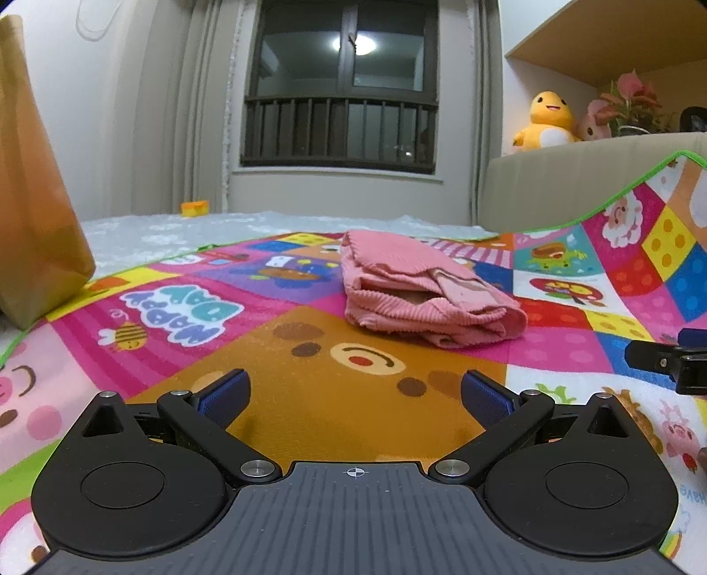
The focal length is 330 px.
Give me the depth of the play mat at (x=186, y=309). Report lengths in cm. Roughly 28.9 centimetres from the viewpoint.
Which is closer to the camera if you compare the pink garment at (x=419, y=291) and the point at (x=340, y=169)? Closer: the pink garment at (x=419, y=291)
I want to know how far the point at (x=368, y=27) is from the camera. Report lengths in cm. 188.7 centimetres from the camera.
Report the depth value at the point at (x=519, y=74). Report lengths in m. Around 1.148 metres.
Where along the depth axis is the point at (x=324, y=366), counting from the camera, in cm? Its depth is about 20.7 centimetres.
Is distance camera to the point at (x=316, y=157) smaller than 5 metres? Yes.
